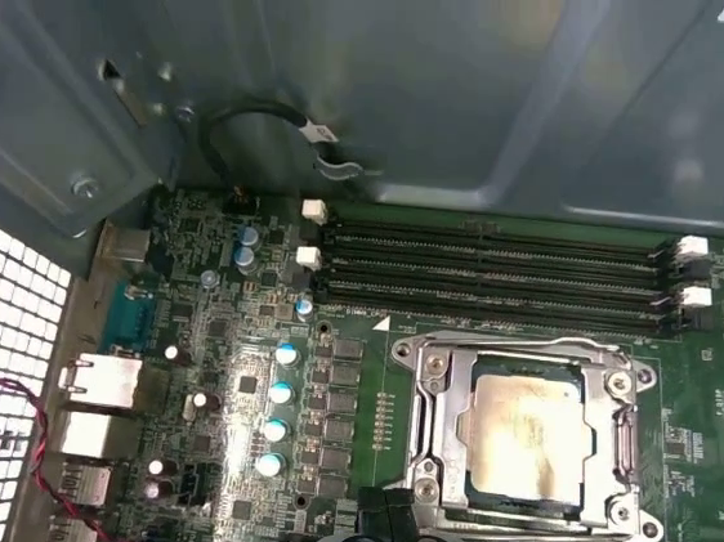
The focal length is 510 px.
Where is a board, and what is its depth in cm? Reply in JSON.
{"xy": [238, 398], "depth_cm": 19.8}
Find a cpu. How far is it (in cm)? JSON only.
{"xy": [527, 431], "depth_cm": 18.5}
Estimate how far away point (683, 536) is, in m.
0.18
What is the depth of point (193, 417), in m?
0.20
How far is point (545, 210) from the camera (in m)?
0.21
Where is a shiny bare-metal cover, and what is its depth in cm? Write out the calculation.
Location: (439, 426)
Endpoints: (410, 434), (635, 448)
Size in the image = √((635 − 410)² + (448 − 434)²) = 225 px
True size ≈ 8.2 cm
Distance = focal length × true size / size in the image = 510 × 8.2 / 225 = 18.6 cm
